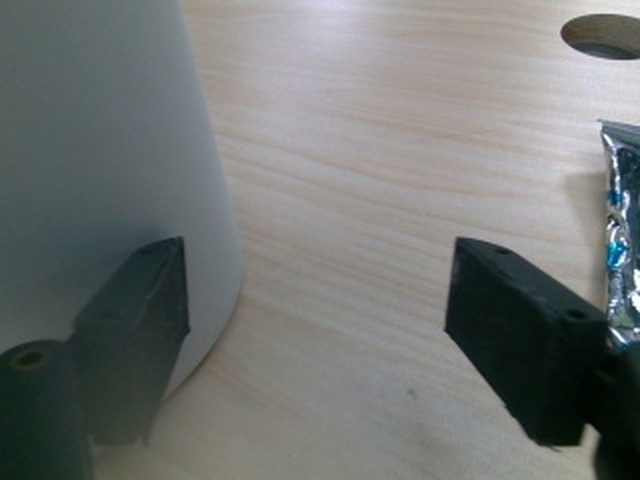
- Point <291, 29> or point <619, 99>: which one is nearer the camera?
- point <619, 99>
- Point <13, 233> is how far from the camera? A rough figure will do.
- 8 cm
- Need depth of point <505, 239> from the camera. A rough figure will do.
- 18 cm
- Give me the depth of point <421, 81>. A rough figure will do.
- 24 cm
